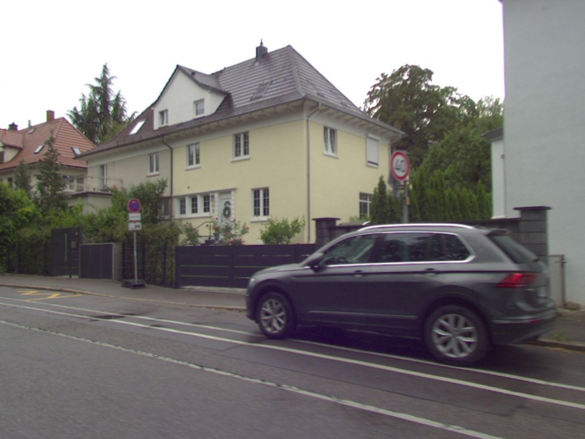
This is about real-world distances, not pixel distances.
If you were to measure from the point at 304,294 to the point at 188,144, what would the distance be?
70.7ft

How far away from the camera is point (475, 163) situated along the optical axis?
24778mm

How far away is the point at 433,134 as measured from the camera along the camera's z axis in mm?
61022

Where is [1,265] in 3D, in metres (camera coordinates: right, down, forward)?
(-12.82, 1.96, 21.36)

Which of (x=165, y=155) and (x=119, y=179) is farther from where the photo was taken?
(x=119, y=179)

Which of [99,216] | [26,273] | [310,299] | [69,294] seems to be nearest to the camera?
[310,299]

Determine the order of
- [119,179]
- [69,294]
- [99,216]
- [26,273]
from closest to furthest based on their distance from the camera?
[69,294] < [26,273] < [99,216] < [119,179]

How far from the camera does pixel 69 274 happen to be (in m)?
17.7

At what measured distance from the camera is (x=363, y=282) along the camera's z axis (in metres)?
6.52

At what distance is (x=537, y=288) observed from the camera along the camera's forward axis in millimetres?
5592

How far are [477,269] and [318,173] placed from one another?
57.6 feet

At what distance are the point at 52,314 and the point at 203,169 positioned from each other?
1684cm

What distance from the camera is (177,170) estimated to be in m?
27.7

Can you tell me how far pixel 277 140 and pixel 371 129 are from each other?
5.94 meters

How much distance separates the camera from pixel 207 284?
45.7 feet

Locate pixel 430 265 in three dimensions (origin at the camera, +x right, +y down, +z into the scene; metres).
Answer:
(1.66, 0.54, 6.10)

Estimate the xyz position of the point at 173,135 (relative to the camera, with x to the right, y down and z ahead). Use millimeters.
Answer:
(-6602, -4501, 27268)

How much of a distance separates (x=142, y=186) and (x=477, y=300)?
75.4ft

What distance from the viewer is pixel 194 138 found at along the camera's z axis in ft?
88.2

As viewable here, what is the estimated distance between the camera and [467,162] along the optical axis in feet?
81.4

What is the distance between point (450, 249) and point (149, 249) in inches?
452

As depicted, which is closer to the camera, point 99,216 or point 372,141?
point 99,216
